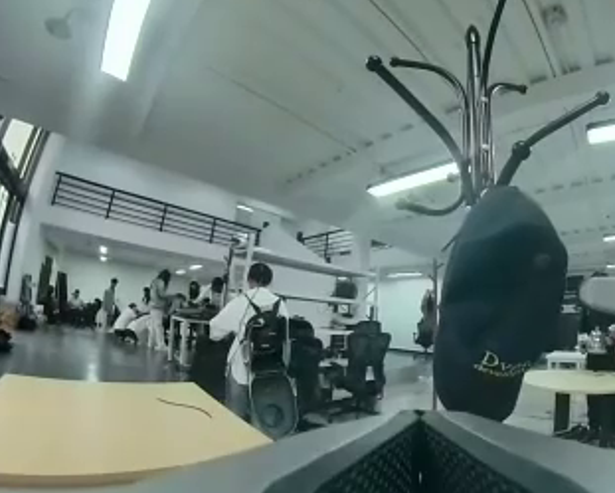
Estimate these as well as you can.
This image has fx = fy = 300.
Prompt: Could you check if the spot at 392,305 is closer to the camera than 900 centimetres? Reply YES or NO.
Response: YES

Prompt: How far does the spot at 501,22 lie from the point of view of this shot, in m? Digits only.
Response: 1.245

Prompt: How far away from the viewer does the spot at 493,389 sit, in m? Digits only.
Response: 0.250

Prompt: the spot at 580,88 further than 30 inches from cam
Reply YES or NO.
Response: YES

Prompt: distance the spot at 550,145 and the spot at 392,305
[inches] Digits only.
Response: 179.1

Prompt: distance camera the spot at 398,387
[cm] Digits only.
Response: 436.3

